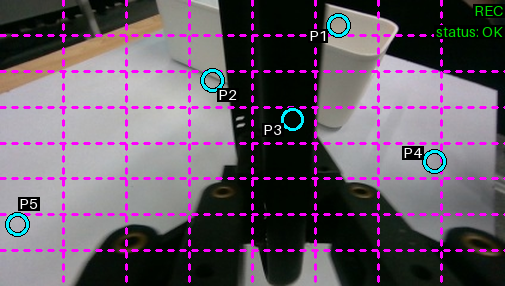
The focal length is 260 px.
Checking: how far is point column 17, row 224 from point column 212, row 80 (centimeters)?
about 24.4 cm
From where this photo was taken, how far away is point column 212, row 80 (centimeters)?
about 34.5 cm
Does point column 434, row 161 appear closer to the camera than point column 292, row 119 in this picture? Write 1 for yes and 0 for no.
0
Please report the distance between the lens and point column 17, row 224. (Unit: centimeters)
about 19.7 cm
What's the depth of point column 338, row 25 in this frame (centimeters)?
about 30.2 cm
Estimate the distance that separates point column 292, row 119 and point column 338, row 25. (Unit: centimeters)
about 29.7 cm
